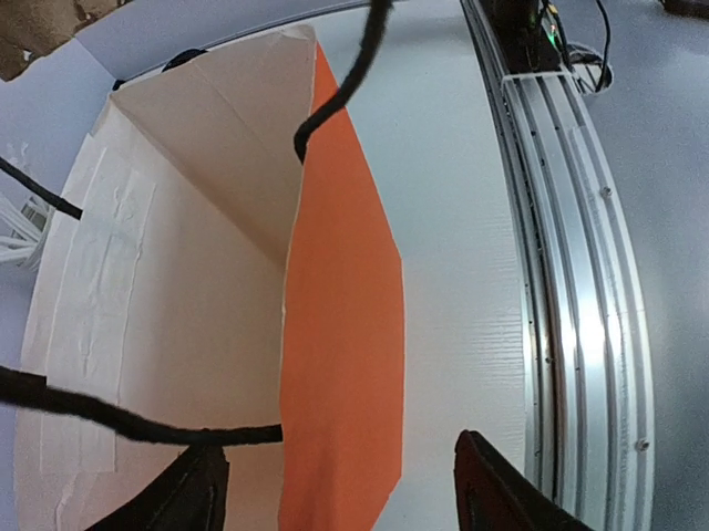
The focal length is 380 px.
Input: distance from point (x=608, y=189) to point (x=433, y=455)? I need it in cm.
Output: About 30.2 cm.
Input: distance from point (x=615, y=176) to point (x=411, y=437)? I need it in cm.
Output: About 33.4 cm.
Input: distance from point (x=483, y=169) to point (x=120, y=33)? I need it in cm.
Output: About 73.9 cm.
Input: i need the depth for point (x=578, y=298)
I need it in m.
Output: The camera is 0.290 m from point (x=578, y=298).
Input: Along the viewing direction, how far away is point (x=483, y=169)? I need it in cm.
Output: Close to 37.2 cm.
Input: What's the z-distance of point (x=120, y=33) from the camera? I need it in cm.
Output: Roughly 58.2 cm from the viewpoint.
